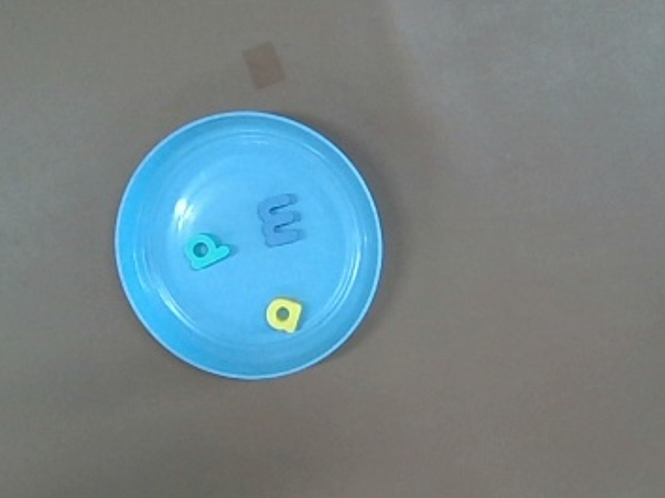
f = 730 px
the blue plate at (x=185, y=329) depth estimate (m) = 0.559
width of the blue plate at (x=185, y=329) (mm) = 199
